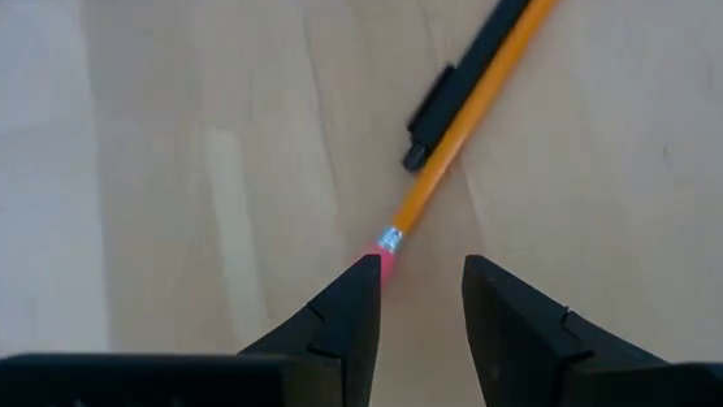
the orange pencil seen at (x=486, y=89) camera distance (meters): 0.149
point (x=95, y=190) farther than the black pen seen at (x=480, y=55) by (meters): 0.023
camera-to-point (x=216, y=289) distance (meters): 0.159
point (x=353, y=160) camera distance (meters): 0.157
